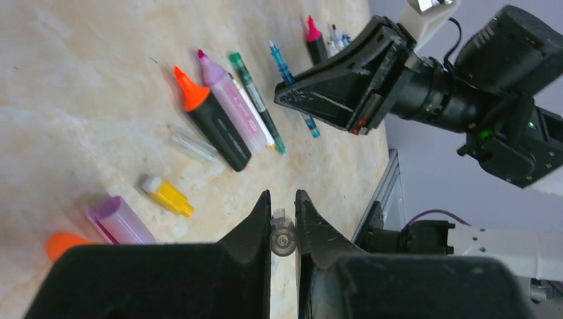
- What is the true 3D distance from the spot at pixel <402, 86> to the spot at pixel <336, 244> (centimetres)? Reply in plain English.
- The distance of the spot at pixel <402, 86> from the spot at pixel <336, 244> is about 21.3cm.
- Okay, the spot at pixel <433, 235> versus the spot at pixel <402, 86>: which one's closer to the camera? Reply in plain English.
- In the depth comparison of the spot at pixel <433, 235> and the spot at pixel <402, 86>, the closer one is the spot at pixel <402, 86>.
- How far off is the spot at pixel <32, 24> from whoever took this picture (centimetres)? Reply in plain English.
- The photo places the spot at pixel <32, 24> at a depth of 14.1cm.
